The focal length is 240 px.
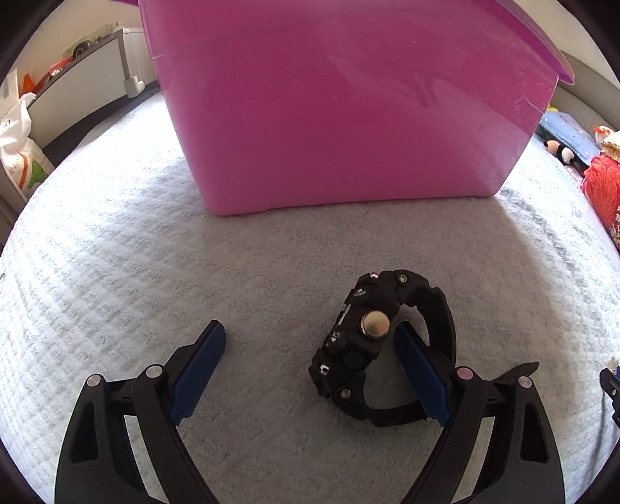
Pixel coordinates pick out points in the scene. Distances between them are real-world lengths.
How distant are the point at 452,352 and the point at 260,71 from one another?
0.505 feet

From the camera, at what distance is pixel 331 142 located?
0.410ft

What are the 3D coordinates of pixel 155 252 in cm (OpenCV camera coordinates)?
(-10.9, -0.5, 14.3)

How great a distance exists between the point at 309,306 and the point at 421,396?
2.88 inches

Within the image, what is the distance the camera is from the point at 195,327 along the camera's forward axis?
0.114 metres

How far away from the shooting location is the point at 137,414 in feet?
0.149

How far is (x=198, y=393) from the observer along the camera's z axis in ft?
0.250

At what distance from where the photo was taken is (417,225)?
16.5 cm

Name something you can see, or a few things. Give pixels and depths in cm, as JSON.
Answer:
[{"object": "big pink tub", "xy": [348, 108], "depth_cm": 10.7}, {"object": "black watch", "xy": [371, 341], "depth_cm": 7.4}]

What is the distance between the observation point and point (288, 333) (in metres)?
0.116

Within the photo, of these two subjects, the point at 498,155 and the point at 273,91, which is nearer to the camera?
the point at 273,91

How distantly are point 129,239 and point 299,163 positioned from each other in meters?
0.144

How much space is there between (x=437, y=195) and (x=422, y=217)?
0.111 ft

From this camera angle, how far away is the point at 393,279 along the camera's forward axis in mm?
92

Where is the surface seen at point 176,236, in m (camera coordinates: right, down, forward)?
(-0.097, -0.017, 0.152)

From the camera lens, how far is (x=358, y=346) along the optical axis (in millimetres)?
74

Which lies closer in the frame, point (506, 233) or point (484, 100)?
point (484, 100)

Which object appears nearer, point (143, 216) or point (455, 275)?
point (455, 275)
